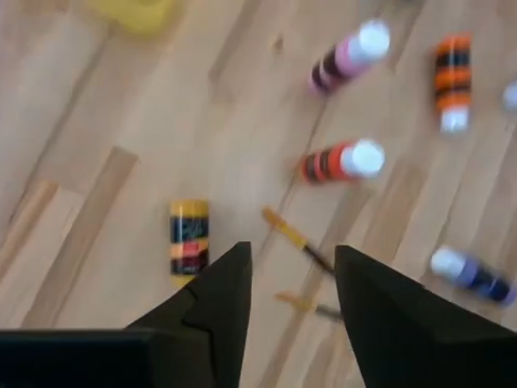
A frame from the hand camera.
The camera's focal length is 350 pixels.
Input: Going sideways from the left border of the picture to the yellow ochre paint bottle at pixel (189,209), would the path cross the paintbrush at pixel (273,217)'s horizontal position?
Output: No
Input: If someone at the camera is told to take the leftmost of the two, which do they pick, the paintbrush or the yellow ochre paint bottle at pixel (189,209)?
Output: The yellow ochre paint bottle
